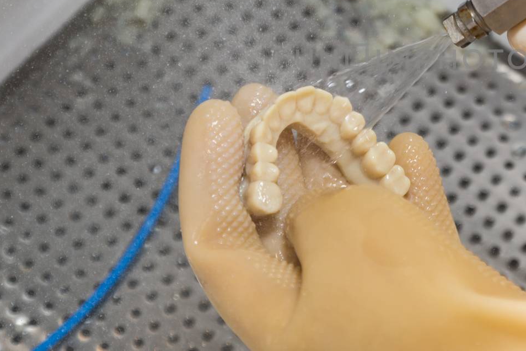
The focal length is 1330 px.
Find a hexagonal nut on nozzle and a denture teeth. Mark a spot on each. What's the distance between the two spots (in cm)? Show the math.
Hexagonal nut on nozzle: pixel (502, 0), depth ≈ 50.7 cm
Denture teeth: pixel (327, 136), depth ≈ 55.3 cm
Offset in the image plane ≈ 8.8 cm
Depth offset = 55.3 - 50.7 = 4.6 cm
Straight-line distance = √(offset in the image plane² + depth offset²) = √(8.8² + 4.6²) = 9.9 cm
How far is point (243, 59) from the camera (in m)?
0.659
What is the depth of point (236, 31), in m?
0.666
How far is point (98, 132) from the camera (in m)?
0.635
